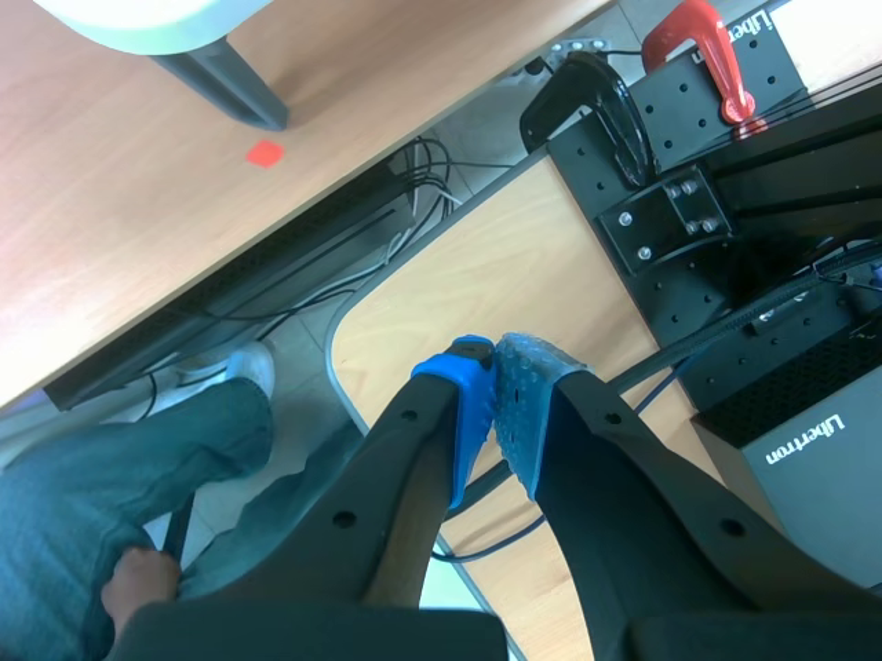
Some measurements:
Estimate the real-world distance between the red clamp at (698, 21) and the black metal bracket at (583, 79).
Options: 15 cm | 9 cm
9 cm
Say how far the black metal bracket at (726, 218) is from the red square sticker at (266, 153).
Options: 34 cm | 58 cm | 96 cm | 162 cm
34 cm
